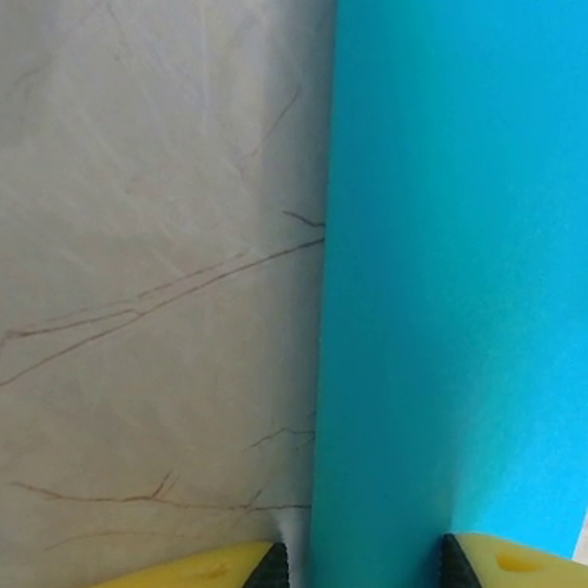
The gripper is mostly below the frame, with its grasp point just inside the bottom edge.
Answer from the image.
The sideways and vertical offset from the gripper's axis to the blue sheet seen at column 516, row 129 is 2 centimetres to the right and 6 centimetres up.
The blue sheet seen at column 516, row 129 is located 7 centimetres from the end effector's fingertips.
